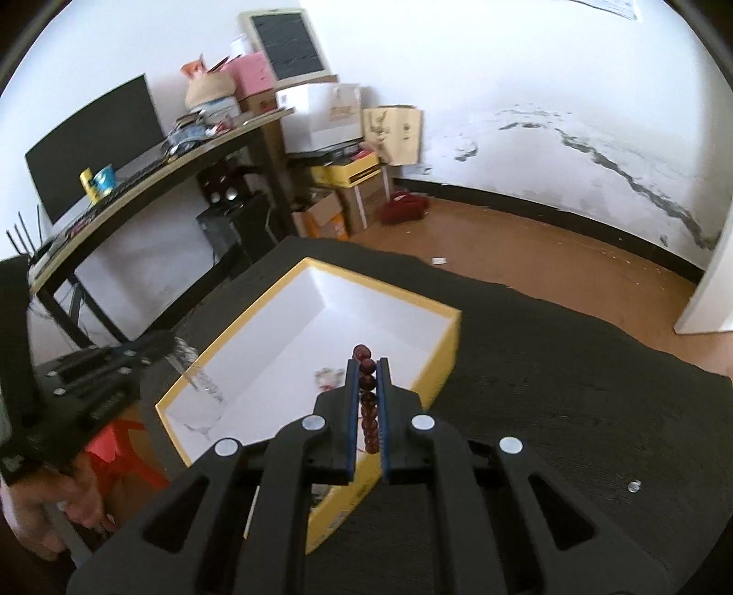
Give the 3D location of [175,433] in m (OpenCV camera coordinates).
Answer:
(-0.231, 0.160, 0.250)

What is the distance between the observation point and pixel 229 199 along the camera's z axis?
1.014 metres

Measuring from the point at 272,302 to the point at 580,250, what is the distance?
4.699 ft

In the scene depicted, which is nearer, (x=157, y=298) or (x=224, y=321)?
(x=224, y=321)

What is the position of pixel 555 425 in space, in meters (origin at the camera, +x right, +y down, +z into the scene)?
(0.234, 0.157, 0.267)

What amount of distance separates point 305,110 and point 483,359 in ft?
4.127

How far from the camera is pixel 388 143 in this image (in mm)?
1375

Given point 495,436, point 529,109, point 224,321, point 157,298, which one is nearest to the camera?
point 495,436

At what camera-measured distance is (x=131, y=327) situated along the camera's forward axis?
3.442 ft

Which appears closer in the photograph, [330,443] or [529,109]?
[330,443]

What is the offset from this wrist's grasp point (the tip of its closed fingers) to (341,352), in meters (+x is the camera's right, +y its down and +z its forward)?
(-0.041, 0.040, 0.281)

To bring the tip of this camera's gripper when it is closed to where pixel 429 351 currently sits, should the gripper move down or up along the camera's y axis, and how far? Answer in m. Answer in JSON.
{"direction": "down", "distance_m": 0.033}

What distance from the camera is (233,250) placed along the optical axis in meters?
1.162

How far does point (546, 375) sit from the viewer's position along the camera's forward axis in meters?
0.318

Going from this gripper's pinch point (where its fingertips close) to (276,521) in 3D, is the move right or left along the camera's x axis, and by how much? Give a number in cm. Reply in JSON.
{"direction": "left", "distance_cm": 1.8}

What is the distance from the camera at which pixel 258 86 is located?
1004mm

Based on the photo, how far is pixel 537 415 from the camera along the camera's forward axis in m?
0.285

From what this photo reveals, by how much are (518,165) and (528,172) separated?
65 mm

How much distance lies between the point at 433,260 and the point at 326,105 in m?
0.907

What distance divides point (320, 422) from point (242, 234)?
3.789 ft

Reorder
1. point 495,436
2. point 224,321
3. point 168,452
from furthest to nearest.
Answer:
point 224,321, point 168,452, point 495,436

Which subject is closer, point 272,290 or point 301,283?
point 272,290

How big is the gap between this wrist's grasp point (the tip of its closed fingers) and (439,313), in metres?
0.194

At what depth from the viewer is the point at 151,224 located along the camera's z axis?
1002 mm

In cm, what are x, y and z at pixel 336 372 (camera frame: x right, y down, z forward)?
(-4.5, 10.3, 38.7)

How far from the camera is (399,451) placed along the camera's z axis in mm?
66

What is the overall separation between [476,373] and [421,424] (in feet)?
1.028
